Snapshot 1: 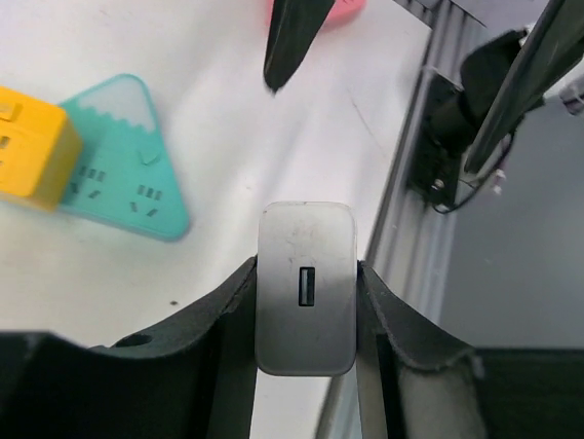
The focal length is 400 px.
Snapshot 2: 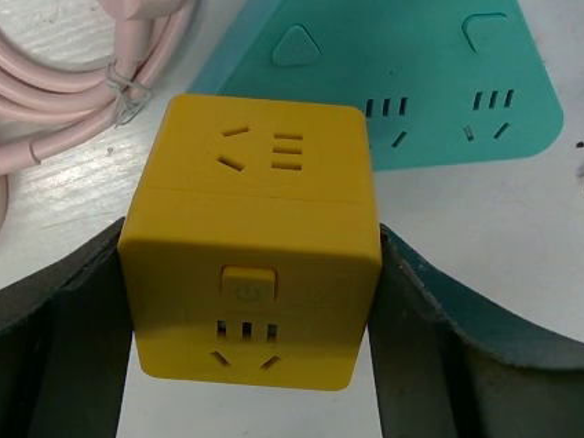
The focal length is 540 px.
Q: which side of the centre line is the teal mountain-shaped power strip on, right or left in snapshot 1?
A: left
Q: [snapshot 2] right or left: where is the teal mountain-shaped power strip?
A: right
